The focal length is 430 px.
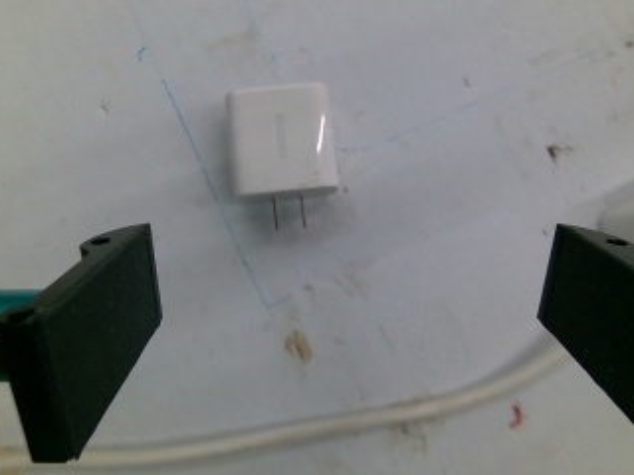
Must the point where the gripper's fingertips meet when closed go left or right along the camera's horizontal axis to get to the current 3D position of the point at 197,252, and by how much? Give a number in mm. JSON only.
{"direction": "left", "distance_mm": 67}

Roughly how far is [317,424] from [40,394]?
15.6 centimetres

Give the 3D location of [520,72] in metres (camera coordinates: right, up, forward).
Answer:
(0.109, 0.089, 0.230)

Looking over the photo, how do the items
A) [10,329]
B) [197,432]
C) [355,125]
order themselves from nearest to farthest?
[10,329]
[197,432]
[355,125]

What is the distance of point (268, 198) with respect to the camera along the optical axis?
0.639 ft

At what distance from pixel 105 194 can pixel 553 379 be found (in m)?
0.239

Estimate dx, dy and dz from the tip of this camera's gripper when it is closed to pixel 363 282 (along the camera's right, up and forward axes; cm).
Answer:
(1.4, -1.5, 9.9)

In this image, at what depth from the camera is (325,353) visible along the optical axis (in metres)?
0.206

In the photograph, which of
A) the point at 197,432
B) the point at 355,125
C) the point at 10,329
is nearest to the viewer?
the point at 10,329

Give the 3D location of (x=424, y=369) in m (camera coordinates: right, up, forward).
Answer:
(0.052, -0.064, 0.209)

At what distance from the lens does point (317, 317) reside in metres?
0.208

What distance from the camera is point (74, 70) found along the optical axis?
0.701ft

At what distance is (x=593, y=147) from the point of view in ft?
0.749

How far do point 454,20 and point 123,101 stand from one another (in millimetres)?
179

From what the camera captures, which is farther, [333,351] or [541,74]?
[541,74]

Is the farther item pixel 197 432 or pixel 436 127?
pixel 436 127

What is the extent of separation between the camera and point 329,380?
205mm

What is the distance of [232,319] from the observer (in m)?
0.205

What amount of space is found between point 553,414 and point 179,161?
223 millimetres

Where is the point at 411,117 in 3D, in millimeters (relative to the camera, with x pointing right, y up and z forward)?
(49, 62, 223)

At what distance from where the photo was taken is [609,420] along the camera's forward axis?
0.213m

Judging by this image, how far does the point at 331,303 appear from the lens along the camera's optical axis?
0.686ft

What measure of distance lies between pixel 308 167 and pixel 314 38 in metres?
0.081

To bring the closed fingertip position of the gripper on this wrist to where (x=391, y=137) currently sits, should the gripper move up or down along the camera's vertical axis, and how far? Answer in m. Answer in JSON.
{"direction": "up", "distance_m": 0.058}

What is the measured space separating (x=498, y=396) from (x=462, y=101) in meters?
0.150

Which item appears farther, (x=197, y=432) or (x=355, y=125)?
(x=355, y=125)

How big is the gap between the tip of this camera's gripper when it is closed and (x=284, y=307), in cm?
10.2
